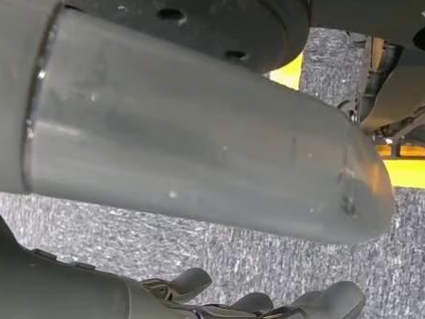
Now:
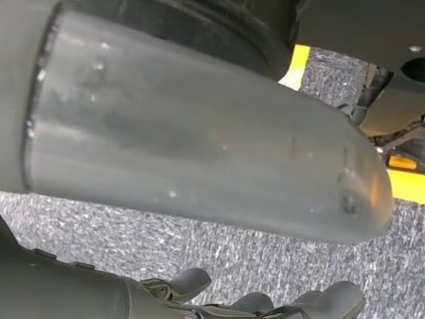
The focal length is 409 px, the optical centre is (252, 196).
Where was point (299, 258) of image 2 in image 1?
[321, 262]
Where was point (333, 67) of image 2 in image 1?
[329, 66]
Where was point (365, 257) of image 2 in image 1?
[389, 252]
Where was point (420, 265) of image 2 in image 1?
out of view
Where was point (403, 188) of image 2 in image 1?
[418, 177]
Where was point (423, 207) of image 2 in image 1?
out of view
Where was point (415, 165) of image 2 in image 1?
out of view
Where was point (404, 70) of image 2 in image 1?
[416, 41]
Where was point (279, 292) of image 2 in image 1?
hidden
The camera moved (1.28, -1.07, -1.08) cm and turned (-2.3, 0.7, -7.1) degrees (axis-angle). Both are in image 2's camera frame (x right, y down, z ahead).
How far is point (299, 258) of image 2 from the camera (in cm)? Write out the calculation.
In image 1: (321, 262)
Lens distortion: small
With the camera's turn undone = (321, 262) rotated by (2.3, -0.7, 7.1) degrees = (308, 253)
Shift in x = 308 - 299 = 9 px, too small to triangulate
Estimated depth ≈ 67.6 cm
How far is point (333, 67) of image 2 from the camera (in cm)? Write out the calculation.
In image 1: (329, 66)
Lens distortion: small
With the camera's turn undone = (329, 66) rotated by (2.3, -0.7, 7.1) degrees = (341, 58)
Shift in y = 58 - 67 = -9 px, too small to triangulate
Estimated depth ≈ 68.4 cm
